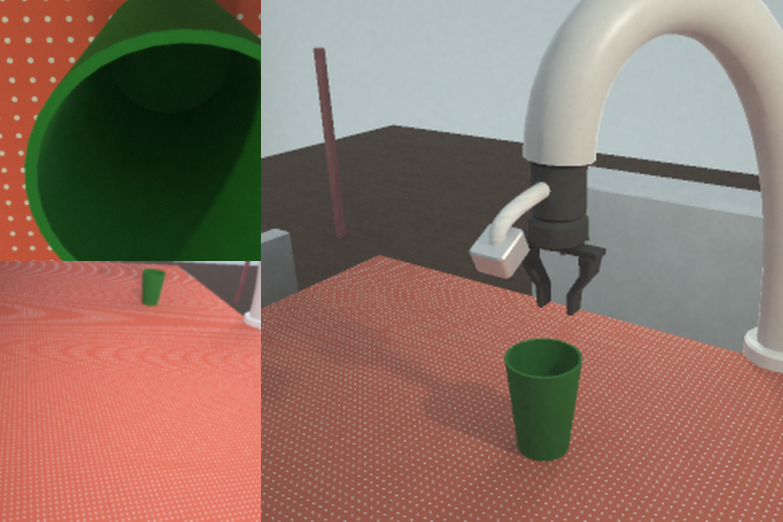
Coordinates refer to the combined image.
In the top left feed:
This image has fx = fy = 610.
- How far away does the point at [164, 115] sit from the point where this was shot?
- 24.3 centimetres
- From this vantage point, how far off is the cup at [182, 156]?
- 21.7 centimetres
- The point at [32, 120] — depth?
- 25.3 centimetres
